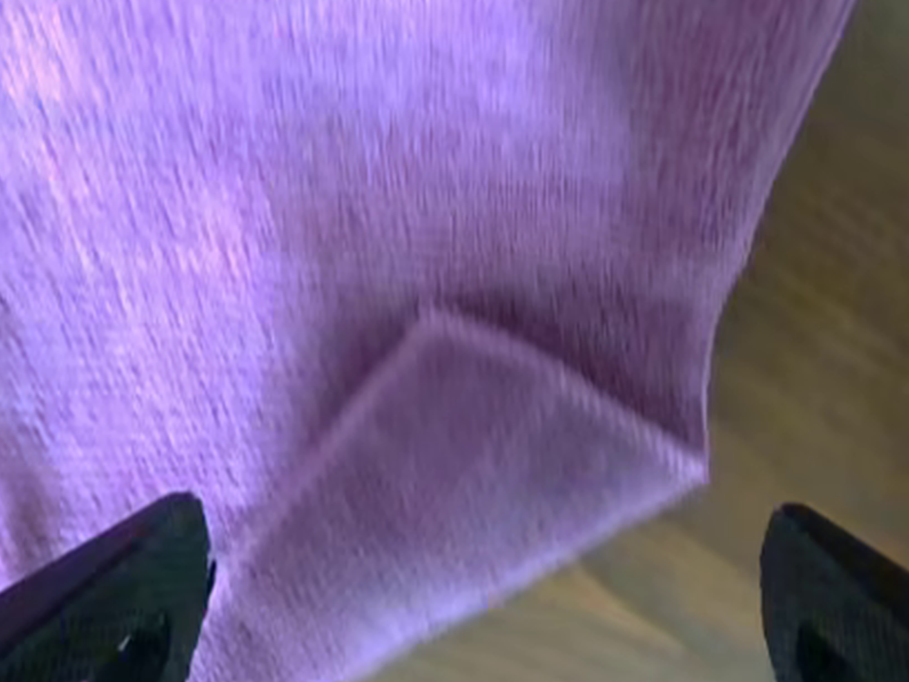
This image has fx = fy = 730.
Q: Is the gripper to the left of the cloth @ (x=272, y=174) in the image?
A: no
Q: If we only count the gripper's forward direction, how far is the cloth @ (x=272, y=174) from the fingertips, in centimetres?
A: Around 6.3 cm to go.
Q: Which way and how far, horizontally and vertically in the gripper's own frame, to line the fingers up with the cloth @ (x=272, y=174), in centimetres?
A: It's 4.0 cm left and 3.4 cm up.
